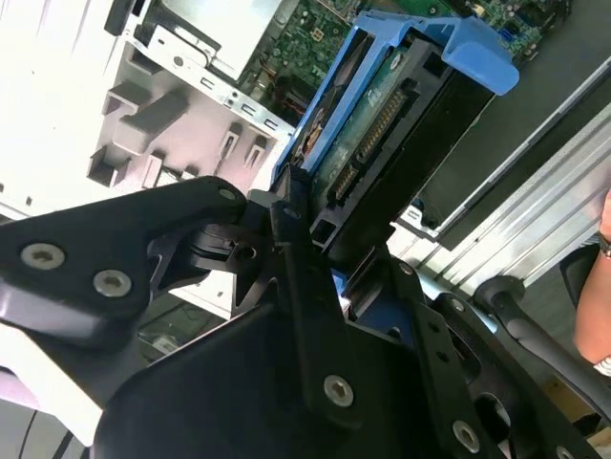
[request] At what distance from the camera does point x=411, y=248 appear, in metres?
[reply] 0.591 m.
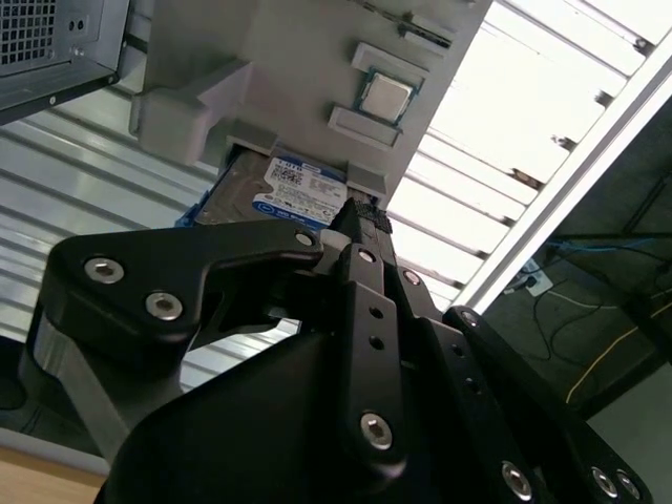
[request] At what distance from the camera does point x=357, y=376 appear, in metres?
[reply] 0.072 m.
